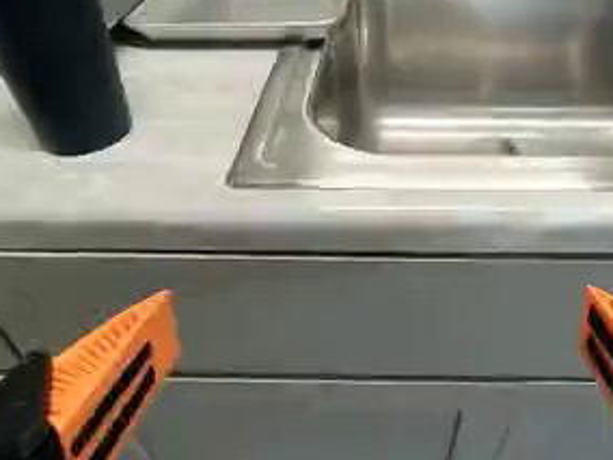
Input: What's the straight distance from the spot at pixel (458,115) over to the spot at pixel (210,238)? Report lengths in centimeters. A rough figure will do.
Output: around 51 cm
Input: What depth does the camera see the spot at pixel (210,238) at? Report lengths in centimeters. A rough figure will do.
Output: around 38 cm
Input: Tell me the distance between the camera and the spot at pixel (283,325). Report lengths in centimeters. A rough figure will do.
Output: around 44 cm
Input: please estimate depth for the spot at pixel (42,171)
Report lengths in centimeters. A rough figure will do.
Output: around 42 cm
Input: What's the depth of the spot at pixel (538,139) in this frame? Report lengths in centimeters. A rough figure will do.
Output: around 73 cm
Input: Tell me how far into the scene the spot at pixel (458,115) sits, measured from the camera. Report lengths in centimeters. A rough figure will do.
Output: around 75 cm
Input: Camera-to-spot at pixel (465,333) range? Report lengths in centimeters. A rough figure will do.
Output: around 43 cm
